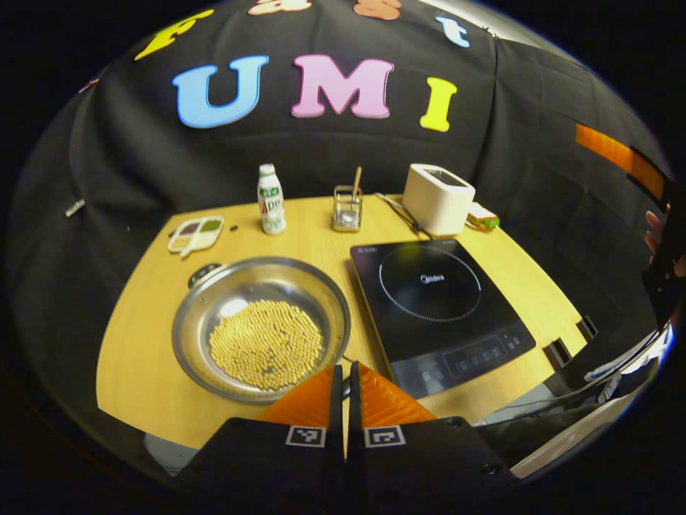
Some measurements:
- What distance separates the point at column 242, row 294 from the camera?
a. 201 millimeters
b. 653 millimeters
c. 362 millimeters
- c
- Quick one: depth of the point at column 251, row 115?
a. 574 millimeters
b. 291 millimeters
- a
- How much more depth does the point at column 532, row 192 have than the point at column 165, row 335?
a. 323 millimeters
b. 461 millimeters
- b
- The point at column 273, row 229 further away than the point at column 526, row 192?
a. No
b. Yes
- a
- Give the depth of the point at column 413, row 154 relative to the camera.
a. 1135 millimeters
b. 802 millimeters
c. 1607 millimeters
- b
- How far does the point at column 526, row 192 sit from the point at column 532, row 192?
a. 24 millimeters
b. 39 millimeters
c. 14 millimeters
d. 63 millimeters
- b
